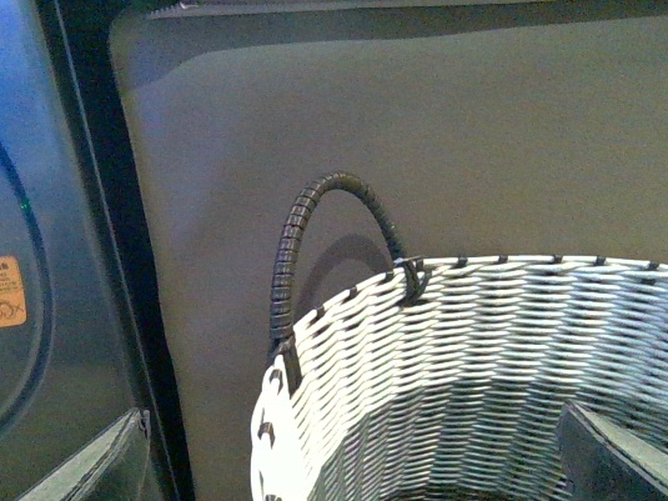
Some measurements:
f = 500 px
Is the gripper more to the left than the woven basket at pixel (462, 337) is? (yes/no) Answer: yes
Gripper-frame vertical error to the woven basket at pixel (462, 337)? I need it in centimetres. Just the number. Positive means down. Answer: 15.9
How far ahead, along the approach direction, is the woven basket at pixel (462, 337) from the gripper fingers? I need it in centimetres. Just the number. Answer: 26.8
